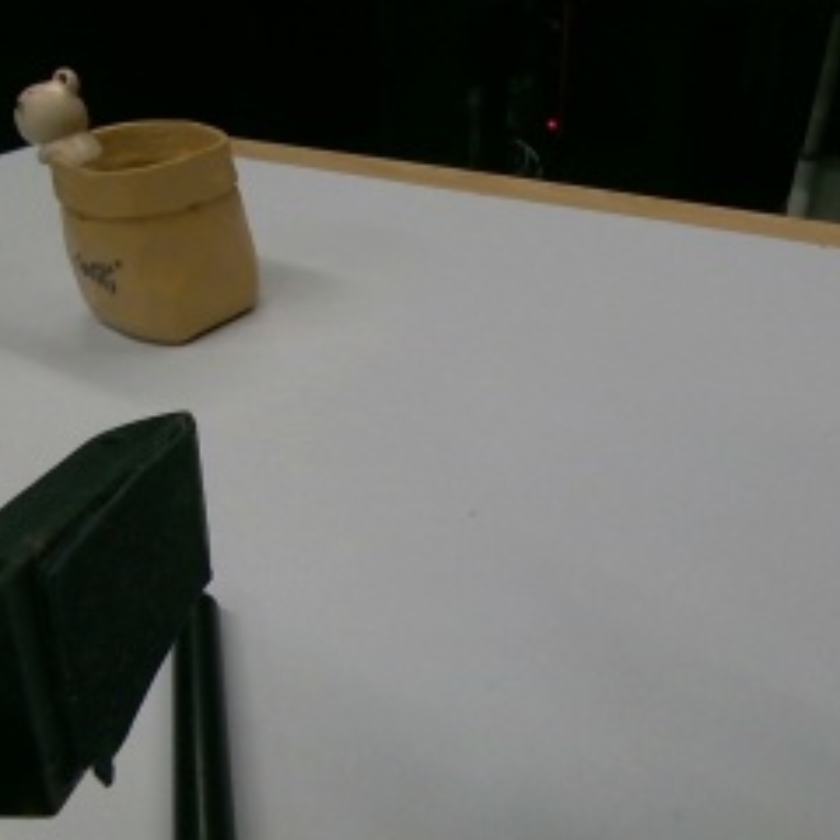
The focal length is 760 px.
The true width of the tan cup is 7.7 centimeters.
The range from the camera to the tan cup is 30.5 centimeters.
